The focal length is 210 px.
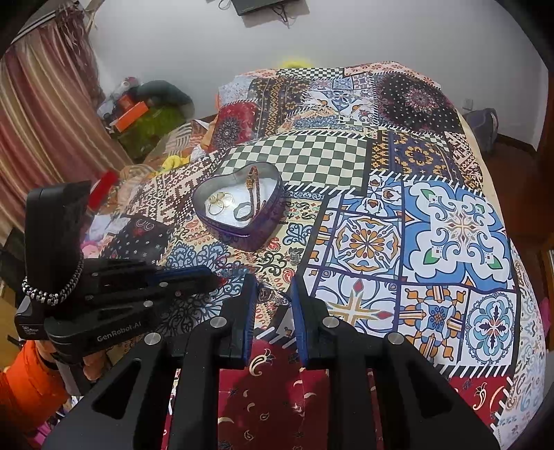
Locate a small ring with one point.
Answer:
[272, 294]

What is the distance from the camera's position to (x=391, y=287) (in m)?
0.142

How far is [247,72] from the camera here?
64.5 cm

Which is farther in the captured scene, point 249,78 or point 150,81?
point 150,81

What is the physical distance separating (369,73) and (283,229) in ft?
2.079

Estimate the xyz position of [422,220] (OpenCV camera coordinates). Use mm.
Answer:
(145, -8, 167)

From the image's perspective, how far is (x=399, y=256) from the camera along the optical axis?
15.6 cm

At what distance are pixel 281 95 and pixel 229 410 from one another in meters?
0.668

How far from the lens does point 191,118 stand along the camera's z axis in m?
1.616

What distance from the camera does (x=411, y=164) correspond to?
21.9 centimetres

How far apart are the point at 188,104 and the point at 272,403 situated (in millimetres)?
1920

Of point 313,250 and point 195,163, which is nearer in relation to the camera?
point 313,250

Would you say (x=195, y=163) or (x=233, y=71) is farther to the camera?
(x=233, y=71)

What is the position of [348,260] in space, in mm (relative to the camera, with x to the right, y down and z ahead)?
(66, 26, 170)

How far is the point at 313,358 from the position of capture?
6.3 centimetres

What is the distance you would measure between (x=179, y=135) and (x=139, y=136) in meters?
0.649

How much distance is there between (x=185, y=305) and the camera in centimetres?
17.2

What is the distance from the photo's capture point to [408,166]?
21.7 centimetres
